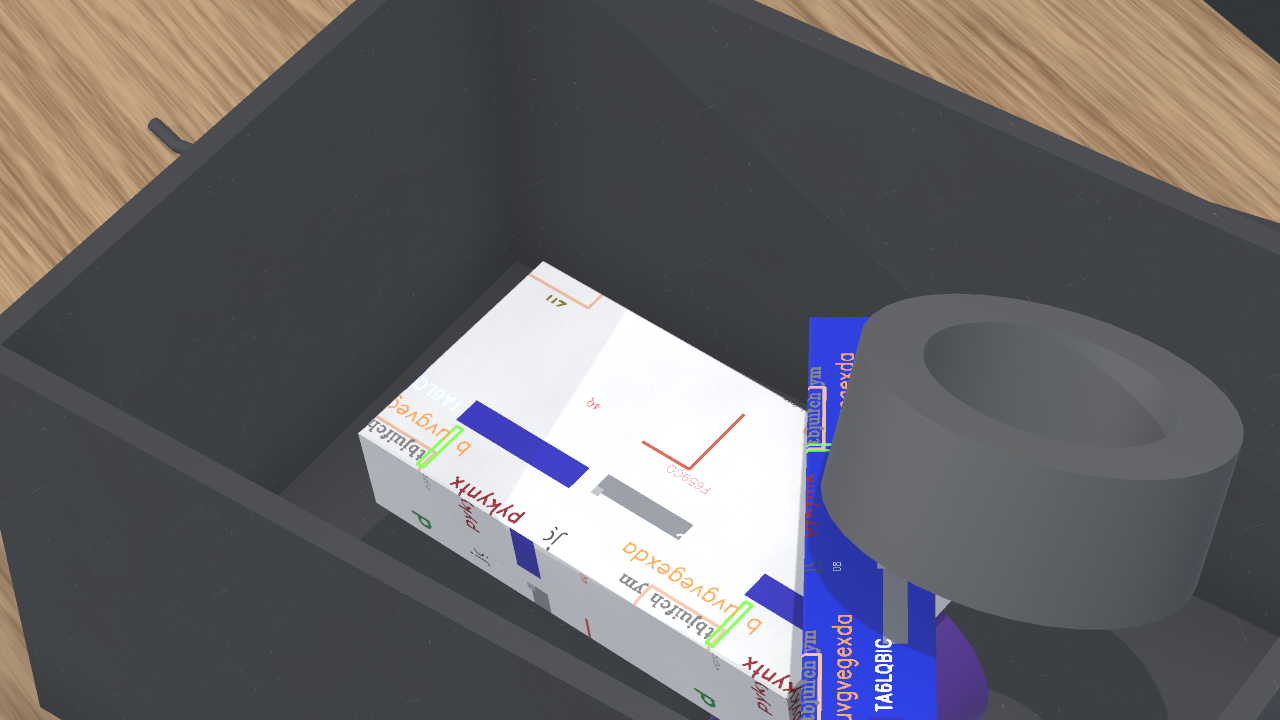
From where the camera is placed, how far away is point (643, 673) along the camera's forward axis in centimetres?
120.4

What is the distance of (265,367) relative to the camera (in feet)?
3.991

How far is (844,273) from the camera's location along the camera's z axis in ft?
4.022

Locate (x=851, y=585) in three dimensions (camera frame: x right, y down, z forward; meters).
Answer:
(0.061, 0.065, 1.065)

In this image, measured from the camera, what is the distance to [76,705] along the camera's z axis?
3.889 feet

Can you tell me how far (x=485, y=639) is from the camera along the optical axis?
1.001m

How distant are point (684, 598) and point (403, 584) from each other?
0.110 meters

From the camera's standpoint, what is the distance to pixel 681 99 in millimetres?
1220

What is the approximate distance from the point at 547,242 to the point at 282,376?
133 millimetres

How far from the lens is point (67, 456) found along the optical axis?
1.081m

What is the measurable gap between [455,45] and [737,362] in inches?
6.15

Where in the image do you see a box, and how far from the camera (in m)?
[615, 489], 1.121 m

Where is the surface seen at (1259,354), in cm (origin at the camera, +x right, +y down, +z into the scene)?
(19.1, -0.2, 112.8)

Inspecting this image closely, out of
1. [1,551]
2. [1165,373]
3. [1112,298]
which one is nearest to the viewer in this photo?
[1165,373]

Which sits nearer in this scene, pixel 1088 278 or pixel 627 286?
pixel 1088 278

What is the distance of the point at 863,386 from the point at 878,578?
2.53 inches

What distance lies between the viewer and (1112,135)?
1.380 meters

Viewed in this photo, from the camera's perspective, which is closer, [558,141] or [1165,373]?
[1165,373]
